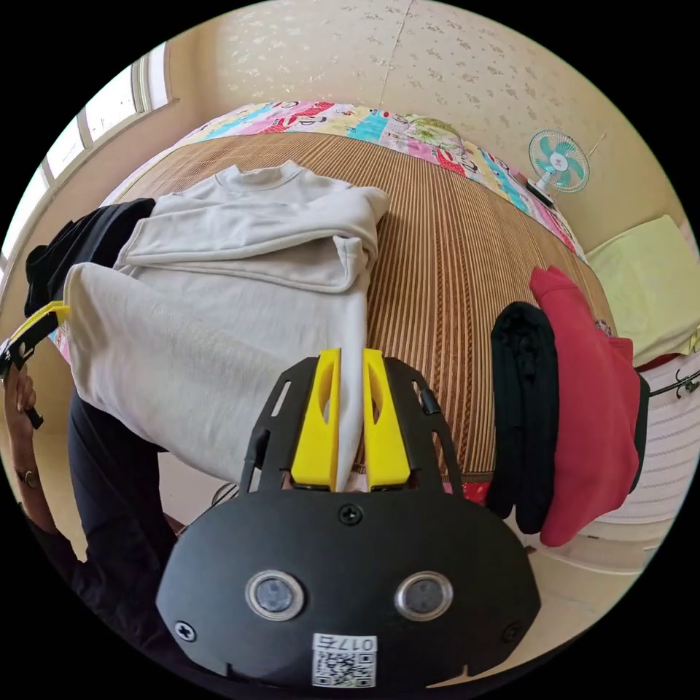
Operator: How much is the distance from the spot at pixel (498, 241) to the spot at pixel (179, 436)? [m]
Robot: 0.642 m
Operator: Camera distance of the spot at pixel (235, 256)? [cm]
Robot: 20.4 cm
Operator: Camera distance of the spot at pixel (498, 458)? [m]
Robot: 0.202 m
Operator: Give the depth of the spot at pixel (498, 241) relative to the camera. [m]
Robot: 0.340 m
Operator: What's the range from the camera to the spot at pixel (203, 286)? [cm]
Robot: 20.3 cm
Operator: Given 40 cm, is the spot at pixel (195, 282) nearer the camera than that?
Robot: Yes
